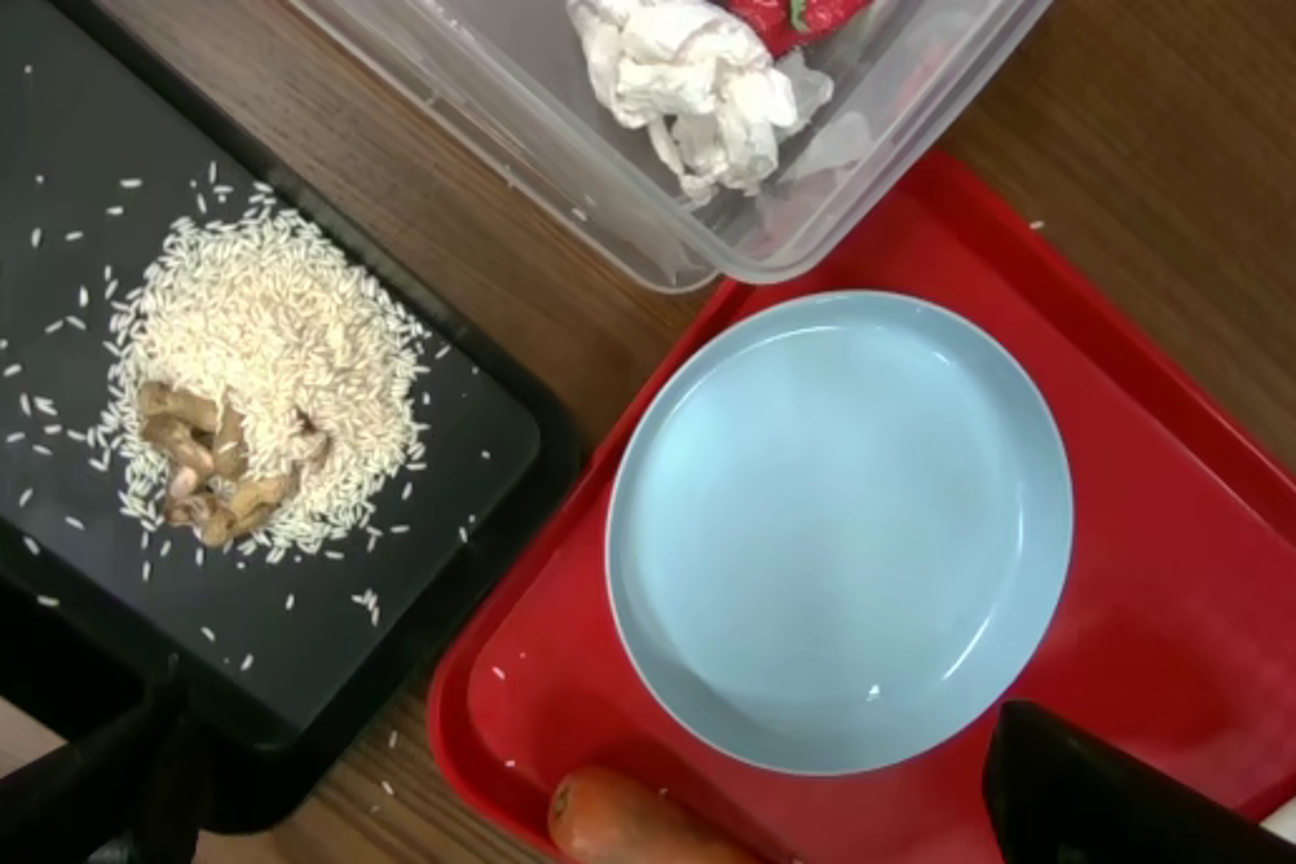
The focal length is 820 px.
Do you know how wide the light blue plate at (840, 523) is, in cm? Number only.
18.2
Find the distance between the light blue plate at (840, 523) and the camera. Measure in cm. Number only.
32.5
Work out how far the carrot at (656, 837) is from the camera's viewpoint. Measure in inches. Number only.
11.8
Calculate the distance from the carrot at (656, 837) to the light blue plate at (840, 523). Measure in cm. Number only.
13.8
